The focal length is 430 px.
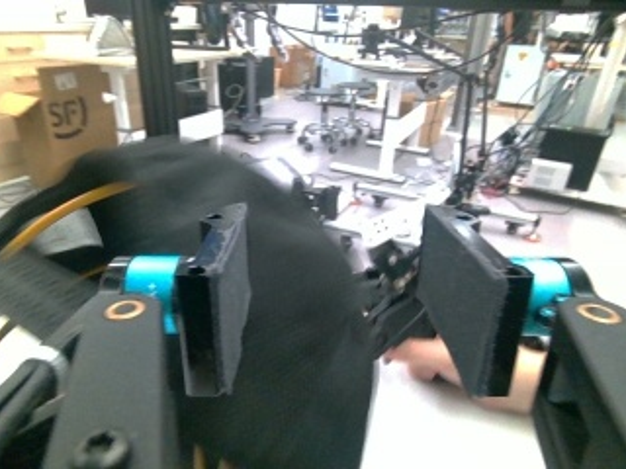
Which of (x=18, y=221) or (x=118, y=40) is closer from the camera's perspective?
(x=18, y=221)

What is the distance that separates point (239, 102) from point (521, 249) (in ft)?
8.182

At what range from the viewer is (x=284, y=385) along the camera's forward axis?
4.85 inches

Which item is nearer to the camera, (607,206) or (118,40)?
(118,40)

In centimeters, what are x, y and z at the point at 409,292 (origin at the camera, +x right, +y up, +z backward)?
(8.2, -5.0, -36.7)

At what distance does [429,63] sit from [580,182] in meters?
1.737

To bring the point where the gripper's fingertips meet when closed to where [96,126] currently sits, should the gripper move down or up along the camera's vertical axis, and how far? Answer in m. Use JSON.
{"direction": "up", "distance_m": 0.573}

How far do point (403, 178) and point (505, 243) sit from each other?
876 mm

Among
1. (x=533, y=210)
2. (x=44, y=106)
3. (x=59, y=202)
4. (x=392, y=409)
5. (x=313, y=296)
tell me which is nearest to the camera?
(x=313, y=296)

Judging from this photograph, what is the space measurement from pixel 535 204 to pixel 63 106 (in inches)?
104.55

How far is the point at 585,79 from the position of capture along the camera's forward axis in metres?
2.701

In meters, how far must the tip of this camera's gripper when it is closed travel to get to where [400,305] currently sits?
0.260

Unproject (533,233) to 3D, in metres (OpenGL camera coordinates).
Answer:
(1.138, 0.005, -2.239)

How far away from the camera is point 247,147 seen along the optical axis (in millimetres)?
3193

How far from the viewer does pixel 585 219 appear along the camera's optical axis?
8.110 feet

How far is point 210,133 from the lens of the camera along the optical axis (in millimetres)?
2466

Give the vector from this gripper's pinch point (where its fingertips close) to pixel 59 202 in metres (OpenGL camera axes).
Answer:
(-0.103, 0.020, -0.046)

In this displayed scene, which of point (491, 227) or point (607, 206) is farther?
point (607, 206)

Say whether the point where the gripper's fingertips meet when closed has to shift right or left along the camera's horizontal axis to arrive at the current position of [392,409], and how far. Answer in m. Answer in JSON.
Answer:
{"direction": "right", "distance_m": 0.065}

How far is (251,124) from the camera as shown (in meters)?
3.542

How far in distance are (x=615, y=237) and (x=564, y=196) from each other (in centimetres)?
48.4

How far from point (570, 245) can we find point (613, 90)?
1194mm

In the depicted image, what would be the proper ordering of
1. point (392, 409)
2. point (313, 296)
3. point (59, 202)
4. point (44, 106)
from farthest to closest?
point (44, 106) → point (392, 409) → point (59, 202) → point (313, 296)

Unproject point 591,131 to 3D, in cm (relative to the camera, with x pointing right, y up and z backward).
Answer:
(162.4, 60.0, -252.5)

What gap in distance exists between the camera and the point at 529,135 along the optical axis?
2835 mm

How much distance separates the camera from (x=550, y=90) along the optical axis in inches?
109.46

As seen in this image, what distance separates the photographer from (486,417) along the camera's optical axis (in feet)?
1.250
